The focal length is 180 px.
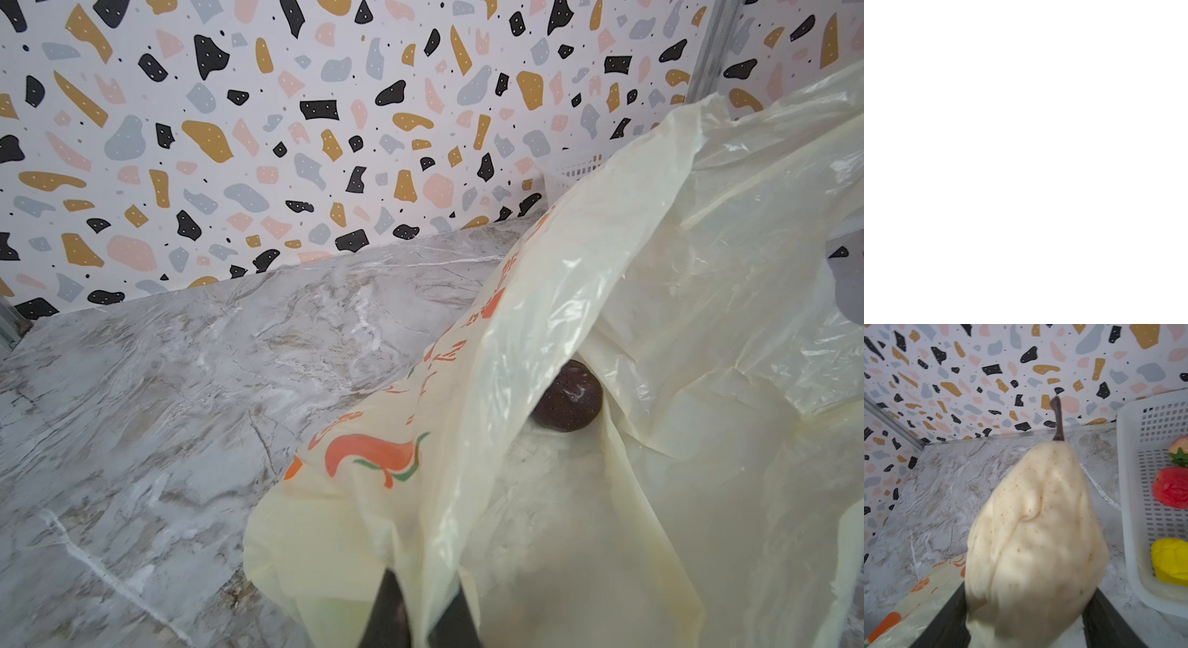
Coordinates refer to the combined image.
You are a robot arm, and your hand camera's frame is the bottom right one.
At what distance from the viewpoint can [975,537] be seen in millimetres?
76

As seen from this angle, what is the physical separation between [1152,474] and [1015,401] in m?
0.401

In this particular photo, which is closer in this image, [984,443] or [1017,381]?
[1017,381]

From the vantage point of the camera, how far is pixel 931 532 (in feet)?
1.868

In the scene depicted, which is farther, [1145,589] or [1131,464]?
[1131,464]

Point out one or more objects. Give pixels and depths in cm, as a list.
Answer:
- pear (1036,520): 6.7 cm

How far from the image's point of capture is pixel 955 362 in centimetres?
47.3

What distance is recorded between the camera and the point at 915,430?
2.531 feet

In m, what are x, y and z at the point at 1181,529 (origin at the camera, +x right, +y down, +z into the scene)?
(0.284, 0.075, 0.326)

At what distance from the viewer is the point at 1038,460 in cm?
7.9

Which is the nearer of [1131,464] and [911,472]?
[1131,464]

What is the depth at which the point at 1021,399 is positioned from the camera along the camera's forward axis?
1.723 ft

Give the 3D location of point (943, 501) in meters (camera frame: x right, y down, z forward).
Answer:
(-0.275, 0.048, 0.610)

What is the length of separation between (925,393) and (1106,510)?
2.066 ft

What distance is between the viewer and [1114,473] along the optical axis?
16.80 inches

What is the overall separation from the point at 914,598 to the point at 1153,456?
0.550 m

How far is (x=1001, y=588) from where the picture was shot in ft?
0.208

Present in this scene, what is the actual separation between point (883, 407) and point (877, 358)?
223 mm
